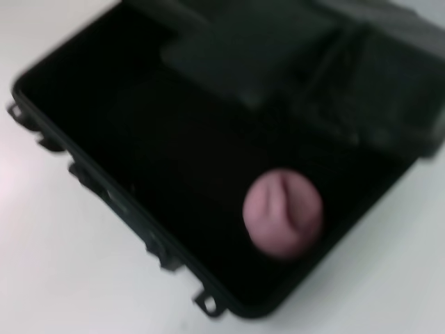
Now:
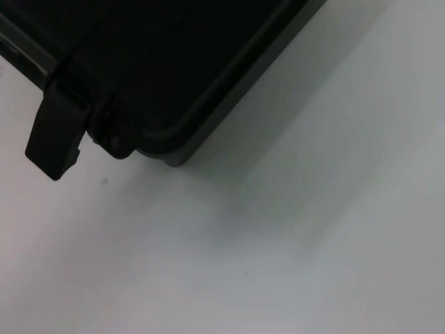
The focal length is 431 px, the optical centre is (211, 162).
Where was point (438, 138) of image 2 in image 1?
out of view
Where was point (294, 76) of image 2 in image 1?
[368, 234]
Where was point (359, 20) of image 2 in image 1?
[430, 184]
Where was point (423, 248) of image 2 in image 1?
out of view
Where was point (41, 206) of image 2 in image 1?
out of view
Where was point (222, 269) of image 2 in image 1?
out of view
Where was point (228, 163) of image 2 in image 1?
[304, 317]
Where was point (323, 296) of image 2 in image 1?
out of view
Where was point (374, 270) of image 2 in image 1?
out of view
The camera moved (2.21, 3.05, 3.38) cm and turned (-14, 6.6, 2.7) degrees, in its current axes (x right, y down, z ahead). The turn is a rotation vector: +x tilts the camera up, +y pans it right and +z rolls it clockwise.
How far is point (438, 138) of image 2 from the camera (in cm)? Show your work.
In image 1: out of view, so can't triangulate
Depth by eye: about 33.2 cm
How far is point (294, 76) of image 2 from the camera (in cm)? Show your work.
In image 1: (368, 234)
Lens distortion: small
Corrected for the turn = (368, 234) rotated by (14, -6.6, -2.7) degrees = (313, 121)
Disparity in y = 121 - 76 = 45 px
Pixels from centre = 121 - 162 = -41 px
Depth = (focal length * move down - pixels from centre * move ahead) / disparity = (431 * 3.05 - (-41) * 3.38) / 45 = (1314.55 - (-138.58)) / 45 = 1453.13 / 45 = 32.3 cm
